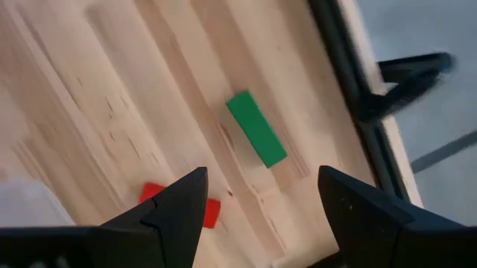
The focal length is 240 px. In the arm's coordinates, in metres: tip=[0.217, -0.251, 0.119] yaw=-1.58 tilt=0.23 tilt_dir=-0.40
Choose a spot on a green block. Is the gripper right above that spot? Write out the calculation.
Green block: at (256, 129)
Going straight down, the gripper lands at: (242, 134)
Error right in the image ≈ 0.013 m
Error up in the image ≈ 0.006 m
Image right, in the arm's axes = (cos(yaw), sin(yaw)) = (cos(-1.58), sin(-1.58)) = (-0.009, -1.000)
Image up, in the arm's axes = (-sin(yaw), cos(yaw)) = (1.000, -0.009)
Move = error right * image right + error up * image up = 0.013 * (-0.009, -1.000) + 0.006 * (1.000, -0.009) = (0.006, -0.013) m
Target = tip + move = (0.217, -0.251) + (0.006, -0.013) = (0.223, -0.264) m
Distance to move = sqrt(0.006^2 + (-0.013)^2) = 0.014 m
Lined up (within 0.02 m)? 0.014 < 0.02, so yes
